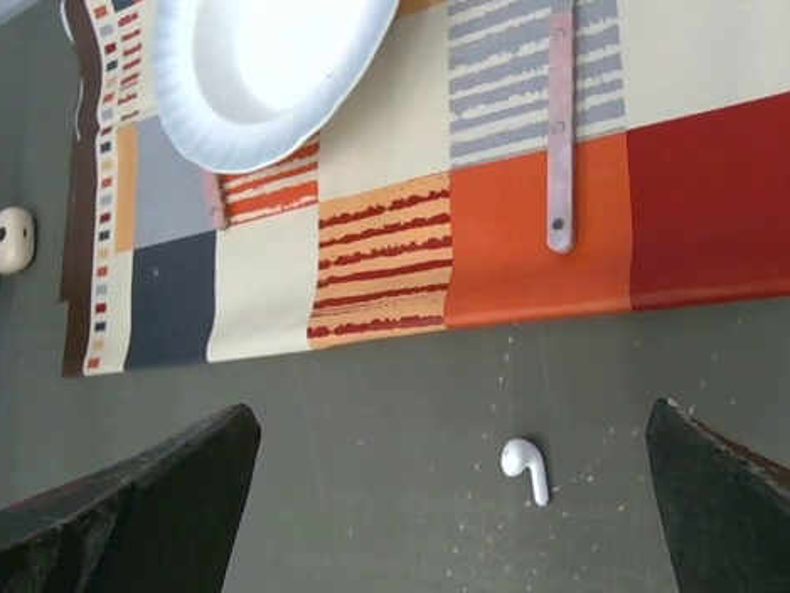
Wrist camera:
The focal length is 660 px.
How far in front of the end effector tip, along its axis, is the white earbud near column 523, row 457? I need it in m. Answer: Around 0.066 m.
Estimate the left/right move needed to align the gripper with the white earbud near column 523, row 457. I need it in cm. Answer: Right 2.9 cm.
